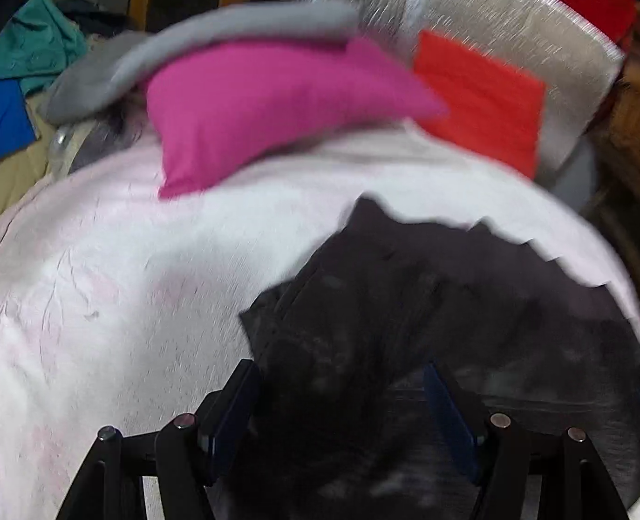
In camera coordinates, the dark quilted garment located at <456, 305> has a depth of 17 centimetres.
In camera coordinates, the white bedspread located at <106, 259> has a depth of 21 centimetres.
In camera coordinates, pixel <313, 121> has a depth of 30 centimetres.
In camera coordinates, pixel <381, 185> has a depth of 36 centimetres.
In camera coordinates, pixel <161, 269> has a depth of 22 centimetres.
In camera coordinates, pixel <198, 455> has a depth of 6 centimetres.
